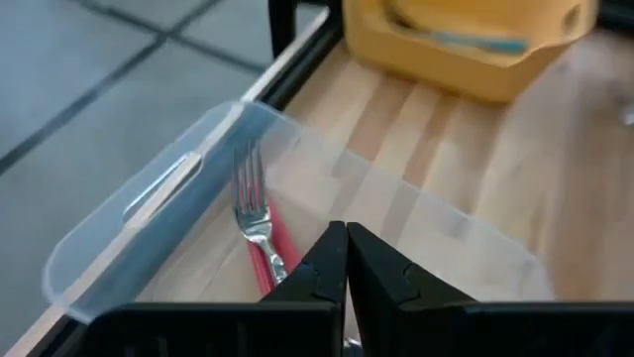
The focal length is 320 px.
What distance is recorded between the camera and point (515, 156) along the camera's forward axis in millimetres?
264

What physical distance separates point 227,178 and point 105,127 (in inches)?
56.12

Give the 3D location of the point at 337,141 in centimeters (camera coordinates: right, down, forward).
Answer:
(1.5, -3.4, 27.0)

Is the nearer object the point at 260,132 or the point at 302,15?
the point at 260,132

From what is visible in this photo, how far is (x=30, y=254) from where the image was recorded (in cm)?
108.1

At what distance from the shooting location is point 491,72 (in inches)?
10.77

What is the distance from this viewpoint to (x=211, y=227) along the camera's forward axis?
0.227m

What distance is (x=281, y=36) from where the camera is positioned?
0.378 meters

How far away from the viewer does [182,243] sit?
220 mm

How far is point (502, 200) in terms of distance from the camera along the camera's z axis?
9.56 inches

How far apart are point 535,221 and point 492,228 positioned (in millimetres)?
34

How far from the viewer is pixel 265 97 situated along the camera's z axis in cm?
28.0

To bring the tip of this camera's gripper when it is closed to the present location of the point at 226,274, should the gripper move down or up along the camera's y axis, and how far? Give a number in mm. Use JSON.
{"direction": "down", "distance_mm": 42}

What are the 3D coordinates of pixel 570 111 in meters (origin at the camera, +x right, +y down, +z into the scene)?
(0.229, -0.064, 0.290)

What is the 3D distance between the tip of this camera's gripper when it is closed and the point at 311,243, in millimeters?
118

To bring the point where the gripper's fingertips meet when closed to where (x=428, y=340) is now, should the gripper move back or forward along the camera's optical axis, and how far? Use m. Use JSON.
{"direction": "back", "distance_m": 0.062}

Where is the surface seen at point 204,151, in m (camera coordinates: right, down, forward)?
(-0.079, -0.021, 0.220)

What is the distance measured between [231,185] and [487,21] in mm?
323

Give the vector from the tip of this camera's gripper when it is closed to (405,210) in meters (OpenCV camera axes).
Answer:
(0.054, 0.003, 0.128)

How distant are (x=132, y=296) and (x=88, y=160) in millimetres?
1357

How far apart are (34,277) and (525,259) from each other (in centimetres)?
137.9

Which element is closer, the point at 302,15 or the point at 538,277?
the point at 538,277

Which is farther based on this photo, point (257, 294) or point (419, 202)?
point (419, 202)

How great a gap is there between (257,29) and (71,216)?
122.6 cm

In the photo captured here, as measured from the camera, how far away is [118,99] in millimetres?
1450

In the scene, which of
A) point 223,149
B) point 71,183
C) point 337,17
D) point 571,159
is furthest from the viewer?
point 71,183

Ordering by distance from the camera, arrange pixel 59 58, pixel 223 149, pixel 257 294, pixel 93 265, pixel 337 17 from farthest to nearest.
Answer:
pixel 59 58, pixel 337 17, pixel 223 149, pixel 257 294, pixel 93 265
